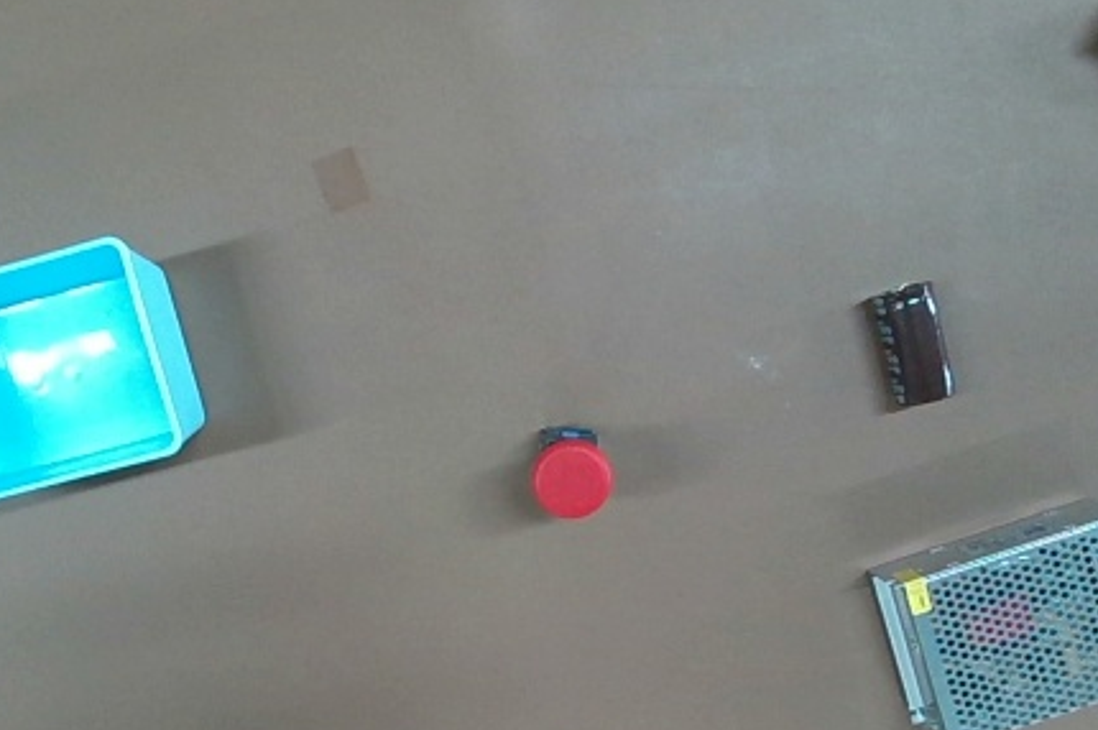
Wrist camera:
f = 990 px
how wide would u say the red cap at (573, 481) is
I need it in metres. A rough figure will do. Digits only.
0.04

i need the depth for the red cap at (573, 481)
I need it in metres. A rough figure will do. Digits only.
0.48

